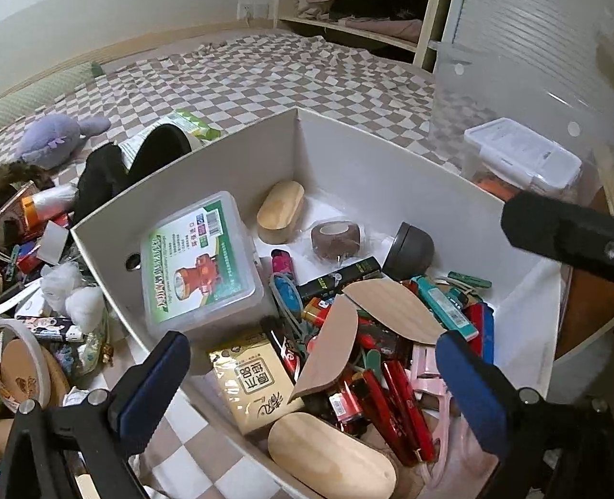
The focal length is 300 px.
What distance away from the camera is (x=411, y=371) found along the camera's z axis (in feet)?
0.650

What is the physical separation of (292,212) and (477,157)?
221mm

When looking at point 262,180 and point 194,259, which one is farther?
point 262,180

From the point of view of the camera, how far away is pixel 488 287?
263mm

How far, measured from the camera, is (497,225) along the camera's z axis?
0.229 m

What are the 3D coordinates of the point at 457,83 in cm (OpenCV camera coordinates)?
(24.4, -27.0, 38.0)

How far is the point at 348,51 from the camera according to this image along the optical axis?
891 millimetres

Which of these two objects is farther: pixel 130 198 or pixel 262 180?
pixel 262 180

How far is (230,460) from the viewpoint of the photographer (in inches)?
6.86

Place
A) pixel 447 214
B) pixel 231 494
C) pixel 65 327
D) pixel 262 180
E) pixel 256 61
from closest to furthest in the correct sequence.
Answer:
pixel 231 494 < pixel 65 327 < pixel 447 214 < pixel 262 180 < pixel 256 61

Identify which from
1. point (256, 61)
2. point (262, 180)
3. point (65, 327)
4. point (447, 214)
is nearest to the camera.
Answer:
point (65, 327)

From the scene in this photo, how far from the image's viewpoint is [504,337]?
21.4cm

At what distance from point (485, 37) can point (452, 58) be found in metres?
0.564

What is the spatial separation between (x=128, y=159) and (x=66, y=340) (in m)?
0.260

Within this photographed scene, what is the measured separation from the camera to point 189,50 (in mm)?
852

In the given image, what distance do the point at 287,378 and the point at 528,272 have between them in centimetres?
24.0

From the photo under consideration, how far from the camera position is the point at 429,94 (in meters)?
0.731

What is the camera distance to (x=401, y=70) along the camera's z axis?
821 millimetres

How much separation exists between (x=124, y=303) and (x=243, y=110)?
0.454 meters

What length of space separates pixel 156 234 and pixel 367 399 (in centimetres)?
20.1

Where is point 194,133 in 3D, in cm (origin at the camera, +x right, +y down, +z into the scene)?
(-15.9, -16.4, 37.4)

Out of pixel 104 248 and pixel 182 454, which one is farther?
pixel 104 248

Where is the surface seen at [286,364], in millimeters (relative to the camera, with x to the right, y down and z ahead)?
(-15, 80, 195)
